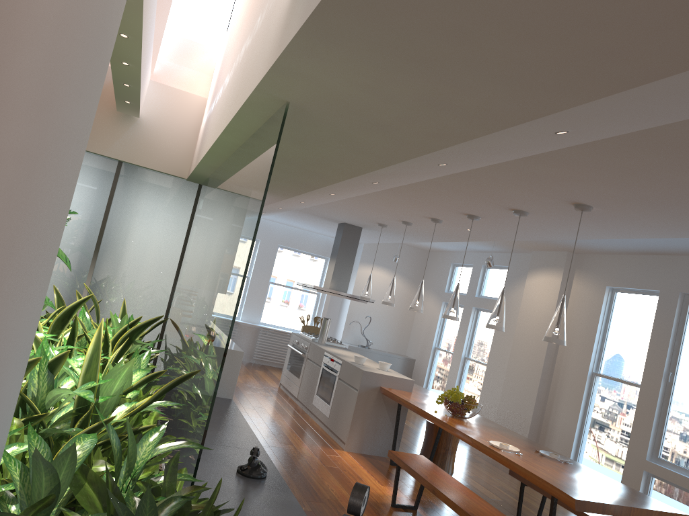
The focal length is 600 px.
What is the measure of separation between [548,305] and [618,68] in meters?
6.29

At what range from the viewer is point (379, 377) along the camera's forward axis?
613 centimetres

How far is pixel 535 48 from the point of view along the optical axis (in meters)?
1.58

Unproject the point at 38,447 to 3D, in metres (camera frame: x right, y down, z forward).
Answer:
(-0.97, 0.60, 1.88)

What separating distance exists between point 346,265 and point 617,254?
345cm

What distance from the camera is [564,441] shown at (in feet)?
22.5

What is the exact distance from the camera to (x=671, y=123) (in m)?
2.48

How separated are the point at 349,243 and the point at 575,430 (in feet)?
12.1

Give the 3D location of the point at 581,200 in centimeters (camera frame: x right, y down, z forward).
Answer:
(162, -39, 406)

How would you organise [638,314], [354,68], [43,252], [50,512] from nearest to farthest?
1. [43,252]
2. [50,512]
3. [354,68]
4. [638,314]

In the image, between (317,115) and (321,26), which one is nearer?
(321,26)

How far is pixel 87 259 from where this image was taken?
5.61 m

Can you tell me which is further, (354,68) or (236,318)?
(236,318)

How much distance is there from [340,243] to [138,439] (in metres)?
5.86

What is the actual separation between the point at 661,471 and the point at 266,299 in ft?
22.6

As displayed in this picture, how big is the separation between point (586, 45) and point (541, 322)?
6.45 m

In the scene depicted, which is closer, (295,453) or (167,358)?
(167,358)

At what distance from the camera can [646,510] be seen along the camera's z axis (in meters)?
3.54

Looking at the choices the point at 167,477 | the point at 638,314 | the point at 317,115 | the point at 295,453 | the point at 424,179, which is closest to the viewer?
the point at 167,477

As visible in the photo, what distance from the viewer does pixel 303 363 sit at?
7928mm

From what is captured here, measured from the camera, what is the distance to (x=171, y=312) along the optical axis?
5.46 m

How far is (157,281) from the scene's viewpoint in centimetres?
582

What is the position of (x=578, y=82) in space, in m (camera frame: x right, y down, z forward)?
(0.68, -0.51, 1.73)
